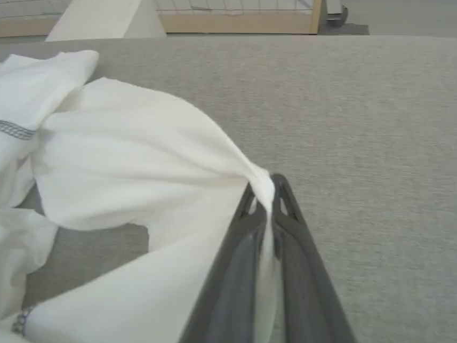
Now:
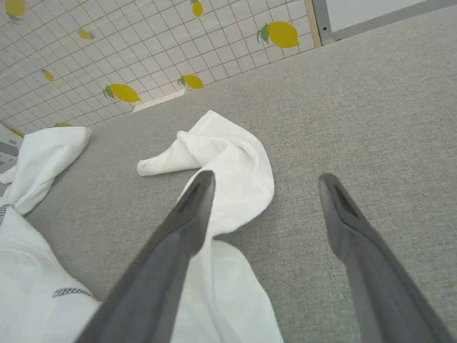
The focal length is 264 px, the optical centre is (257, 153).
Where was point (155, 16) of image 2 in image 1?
out of view
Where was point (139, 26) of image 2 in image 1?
out of view
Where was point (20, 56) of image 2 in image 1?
out of view
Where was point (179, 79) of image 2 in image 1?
out of view
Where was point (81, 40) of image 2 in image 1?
out of view
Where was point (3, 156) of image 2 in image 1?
out of view
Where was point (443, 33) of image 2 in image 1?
out of view
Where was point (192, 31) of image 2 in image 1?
out of view
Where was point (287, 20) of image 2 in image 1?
out of view
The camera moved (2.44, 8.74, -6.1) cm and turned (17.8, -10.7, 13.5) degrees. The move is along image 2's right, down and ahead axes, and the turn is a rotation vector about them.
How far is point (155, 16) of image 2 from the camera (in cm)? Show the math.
Same point in image 1: out of view, so can't triangulate
Estimated depth ≈ 74.0 cm
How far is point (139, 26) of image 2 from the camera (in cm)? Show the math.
Same point in image 1: out of view, so can't triangulate
Estimated depth ≈ 76.0 cm
